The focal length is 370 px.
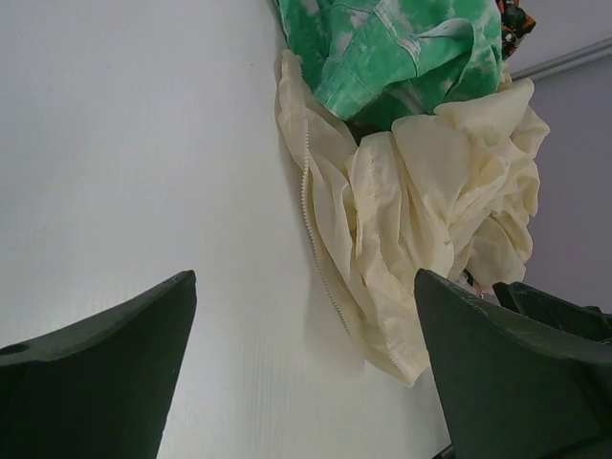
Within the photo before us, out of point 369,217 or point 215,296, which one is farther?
point 369,217

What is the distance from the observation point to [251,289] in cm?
29.4

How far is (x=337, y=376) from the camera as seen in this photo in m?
0.362

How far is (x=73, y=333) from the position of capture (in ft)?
0.278

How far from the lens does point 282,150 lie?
0.346 m

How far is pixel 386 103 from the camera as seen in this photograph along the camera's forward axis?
0.419m

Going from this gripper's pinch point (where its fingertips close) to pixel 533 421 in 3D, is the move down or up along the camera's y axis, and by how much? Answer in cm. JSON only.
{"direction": "down", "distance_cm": 1.9}

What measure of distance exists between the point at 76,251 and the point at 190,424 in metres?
0.129

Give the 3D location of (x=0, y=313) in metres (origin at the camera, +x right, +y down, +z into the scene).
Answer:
(-0.145, 0.038, 0.174)

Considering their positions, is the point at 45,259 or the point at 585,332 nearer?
the point at 45,259

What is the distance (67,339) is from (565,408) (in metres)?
0.097

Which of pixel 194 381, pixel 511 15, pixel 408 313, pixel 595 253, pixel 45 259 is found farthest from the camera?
pixel 595 253

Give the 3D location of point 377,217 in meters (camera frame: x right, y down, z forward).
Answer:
(0.064, -0.014, 0.355)

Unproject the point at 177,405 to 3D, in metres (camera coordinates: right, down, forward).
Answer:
(-0.083, 0.109, 0.234)

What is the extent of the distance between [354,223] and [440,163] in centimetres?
9.6

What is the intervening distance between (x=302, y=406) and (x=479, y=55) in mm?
399

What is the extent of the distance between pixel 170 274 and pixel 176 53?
160 millimetres

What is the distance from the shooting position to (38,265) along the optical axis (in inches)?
7.38

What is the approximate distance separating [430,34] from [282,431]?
38.6 centimetres

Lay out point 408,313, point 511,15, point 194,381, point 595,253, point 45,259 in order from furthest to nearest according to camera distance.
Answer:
point 595,253
point 511,15
point 408,313
point 194,381
point 45,259

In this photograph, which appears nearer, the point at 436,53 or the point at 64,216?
the point at 64,216

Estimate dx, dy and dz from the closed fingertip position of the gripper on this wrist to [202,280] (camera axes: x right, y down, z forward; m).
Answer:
(-0.073, 0.016, 0.111)

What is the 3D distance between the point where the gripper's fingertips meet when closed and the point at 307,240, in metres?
0.207

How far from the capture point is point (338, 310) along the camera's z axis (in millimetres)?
379

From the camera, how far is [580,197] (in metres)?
0.767

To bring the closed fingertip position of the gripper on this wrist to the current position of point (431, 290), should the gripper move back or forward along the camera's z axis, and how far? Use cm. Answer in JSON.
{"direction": "back", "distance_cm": 2.2}

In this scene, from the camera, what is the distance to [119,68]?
0.767ft
